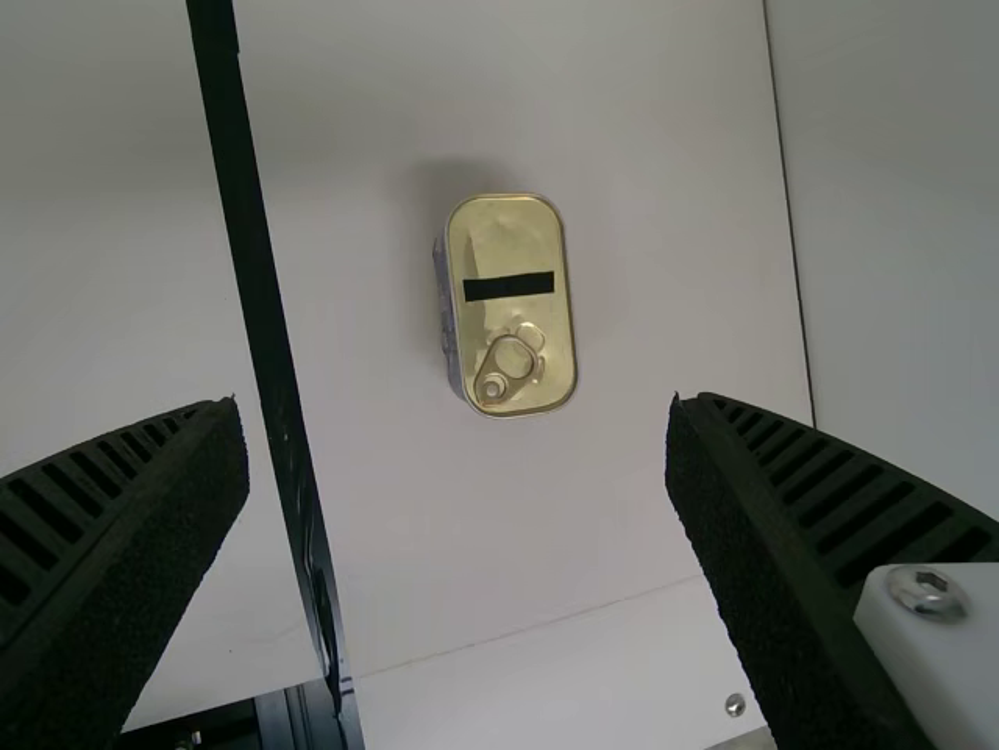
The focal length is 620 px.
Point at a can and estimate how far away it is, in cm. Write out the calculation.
Pixel: (508, 344)
Endpoints: (494, 195), (515, 415)
Apparent size = √((515 - 494)² + (415 - 195)²) = 221 px
Real size ≈ 9.9 cm
Distance = focal length · real size / apparent size = 620 · 9.9 / 221 = 27.8 cm
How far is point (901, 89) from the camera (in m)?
0.301
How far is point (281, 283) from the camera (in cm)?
29.5
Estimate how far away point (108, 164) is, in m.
0.273
